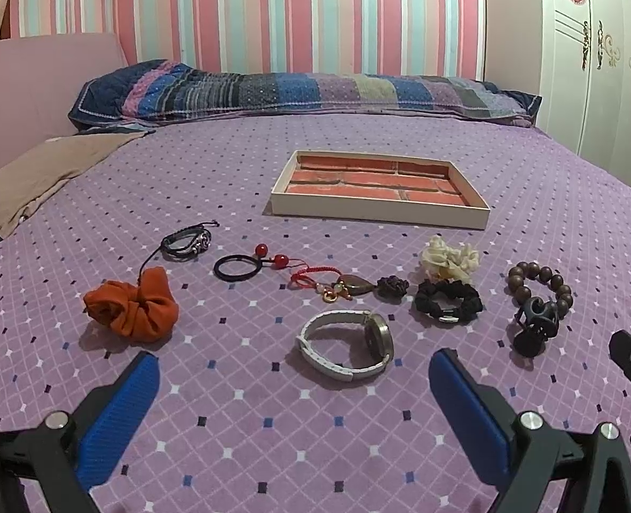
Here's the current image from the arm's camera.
The spot at pixel column 419, row 115 is at a depth of 1.25 meters.
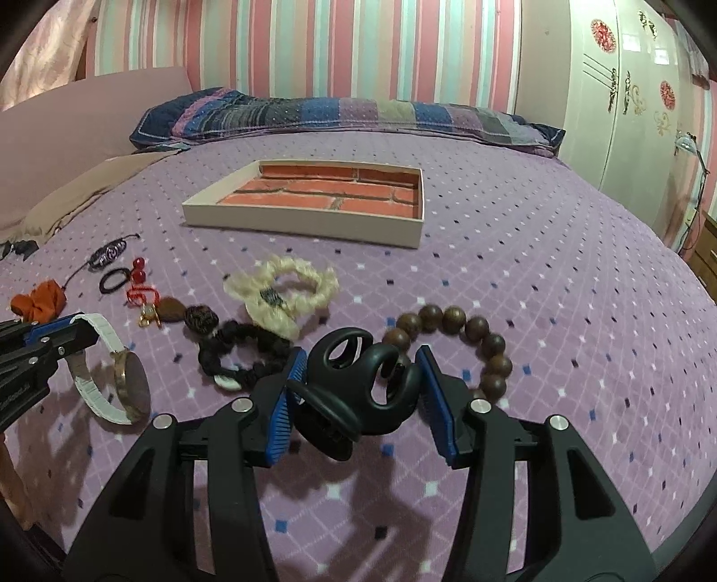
The spot at pixel column 199, row 284 is at a depth of 0.24 meters.
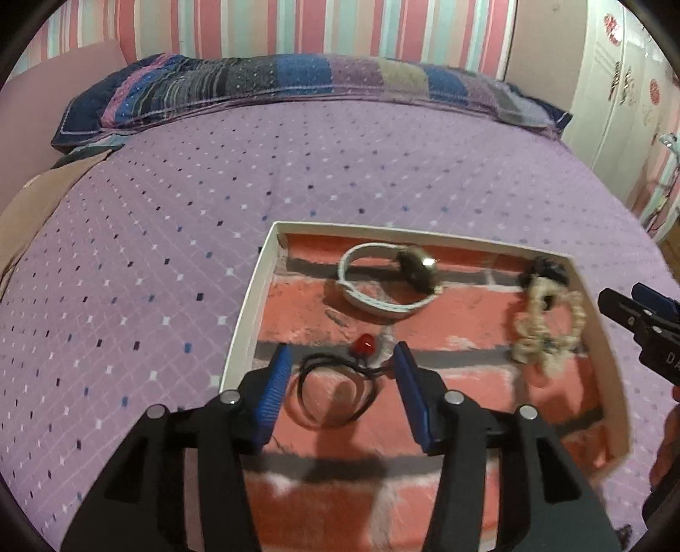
The spot at pixel column 383, row 81 is at a depth of 0.64 meters.
